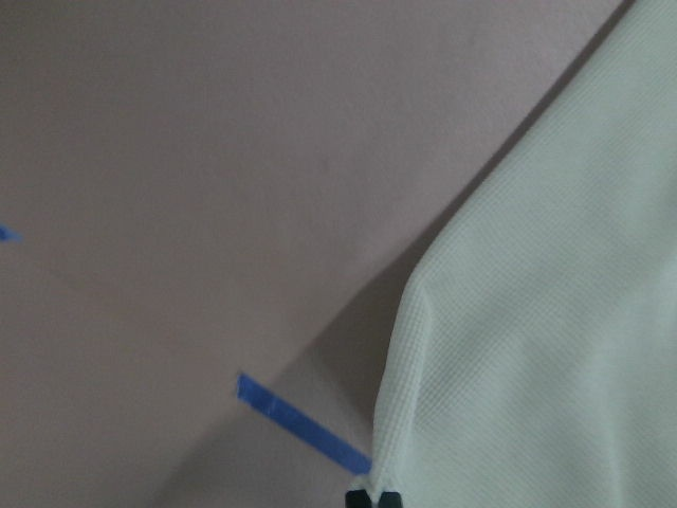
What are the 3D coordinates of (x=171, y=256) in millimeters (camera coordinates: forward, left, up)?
(195, 66, 0)

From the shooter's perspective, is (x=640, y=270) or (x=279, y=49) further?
(x=640, y=270)

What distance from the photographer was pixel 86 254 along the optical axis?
0.188 meters

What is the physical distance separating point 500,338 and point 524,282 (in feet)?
0.089

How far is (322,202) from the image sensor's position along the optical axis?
204 millimetres

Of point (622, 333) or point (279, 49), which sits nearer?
point (279, 49)

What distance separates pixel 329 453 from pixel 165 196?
0.132 m

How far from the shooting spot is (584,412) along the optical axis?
8.65 inches

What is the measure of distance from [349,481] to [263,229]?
0.407 feet

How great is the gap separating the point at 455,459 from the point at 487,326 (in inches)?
2.33

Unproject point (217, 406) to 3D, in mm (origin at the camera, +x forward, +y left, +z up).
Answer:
(210, 52, -64)

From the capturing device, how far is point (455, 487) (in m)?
0.213

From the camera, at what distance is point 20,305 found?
18.7 cm

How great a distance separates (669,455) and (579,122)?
16.2 centimetres

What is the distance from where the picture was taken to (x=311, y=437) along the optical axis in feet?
0.719

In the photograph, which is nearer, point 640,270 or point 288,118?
point 288,118

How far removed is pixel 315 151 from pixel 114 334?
0.109 meters

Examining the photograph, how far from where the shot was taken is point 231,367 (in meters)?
0.208

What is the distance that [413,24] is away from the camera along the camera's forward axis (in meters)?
0.199

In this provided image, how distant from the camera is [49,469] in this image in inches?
7.88

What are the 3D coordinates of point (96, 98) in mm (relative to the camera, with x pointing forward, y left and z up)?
(180, 89, 58)
